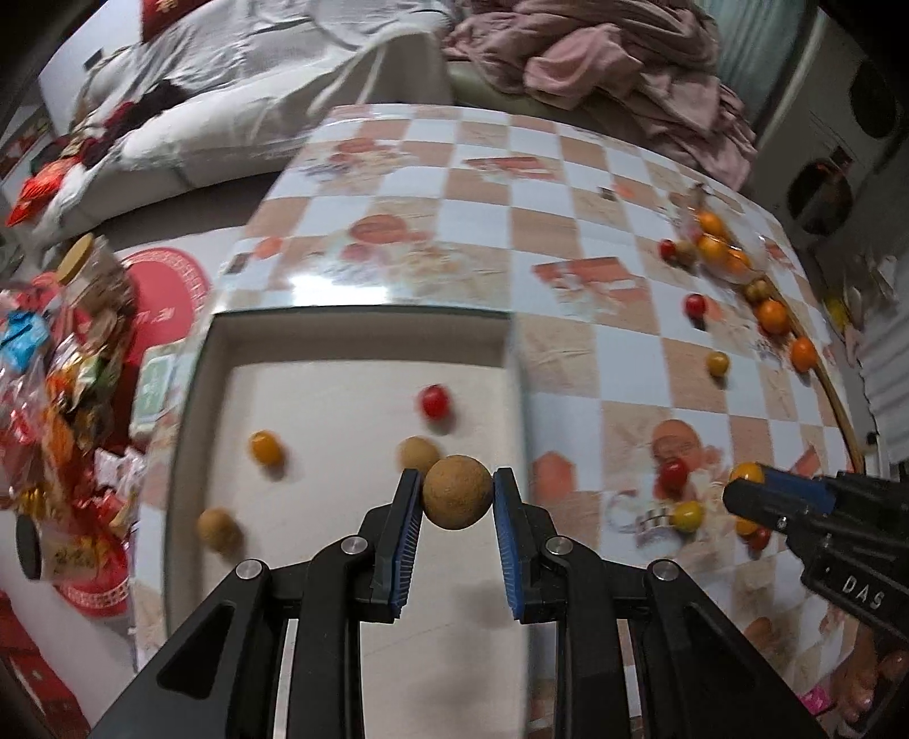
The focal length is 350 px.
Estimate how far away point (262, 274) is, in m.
0.26
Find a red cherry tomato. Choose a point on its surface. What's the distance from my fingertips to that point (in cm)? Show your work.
Where the fingertips would meet: pixel (457, 479), depth ≈ 13.1 cm
Red cherry tomato: pixel (433, 398), depth ≈ 20.2 cm
Ahead = object depth - fingertip depth = 20.2 - 13.1 = 7.1 cm
Right of the fingertips ≈ -1.4 cm
Down from the fingertips ≈ -2.9 cm
Total distance = sqrt(ahead^2 + right^2 + down^2) = sqrt(7.1^2 + (-1.4)^2 + (-2.9)^2) = 7.8 cm
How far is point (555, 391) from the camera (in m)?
0.23
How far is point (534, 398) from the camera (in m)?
0.23
